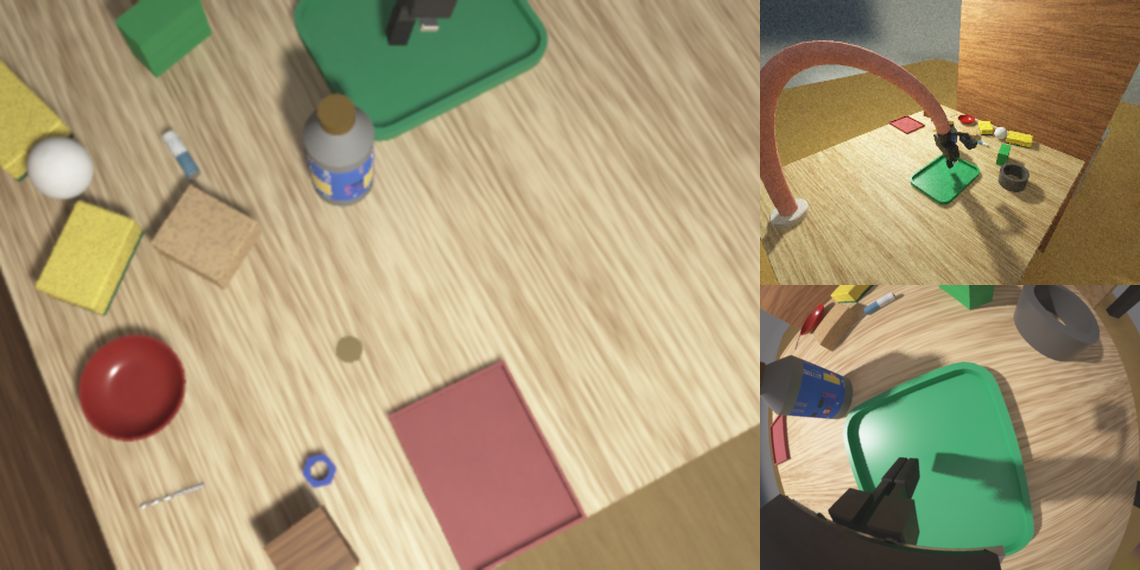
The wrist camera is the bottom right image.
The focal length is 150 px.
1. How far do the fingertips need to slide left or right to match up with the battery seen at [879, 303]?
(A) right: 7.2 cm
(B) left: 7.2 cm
B
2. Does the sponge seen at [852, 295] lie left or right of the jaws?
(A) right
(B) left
B
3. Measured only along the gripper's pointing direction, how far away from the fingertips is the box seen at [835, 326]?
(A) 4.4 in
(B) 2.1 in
B
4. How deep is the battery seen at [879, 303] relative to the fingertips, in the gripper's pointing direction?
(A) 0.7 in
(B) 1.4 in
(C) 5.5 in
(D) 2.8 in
D
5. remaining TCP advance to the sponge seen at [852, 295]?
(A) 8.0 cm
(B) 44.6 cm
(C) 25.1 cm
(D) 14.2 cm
A
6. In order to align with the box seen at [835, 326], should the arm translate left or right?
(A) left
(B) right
A
